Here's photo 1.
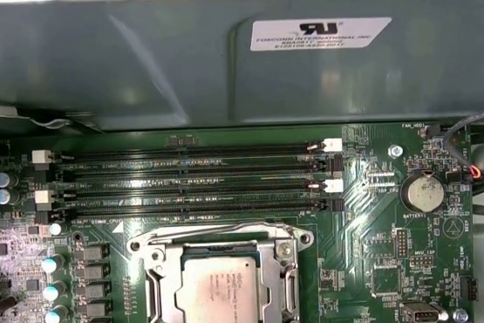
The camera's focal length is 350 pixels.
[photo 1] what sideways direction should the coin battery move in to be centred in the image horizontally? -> left
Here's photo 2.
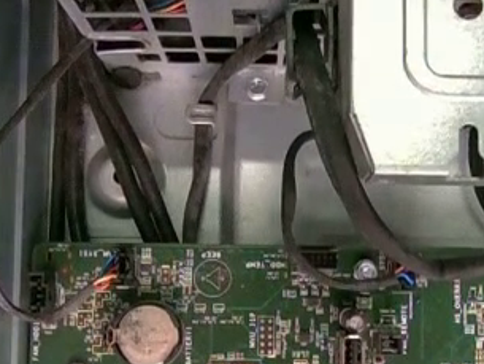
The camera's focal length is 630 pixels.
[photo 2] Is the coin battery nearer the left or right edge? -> left
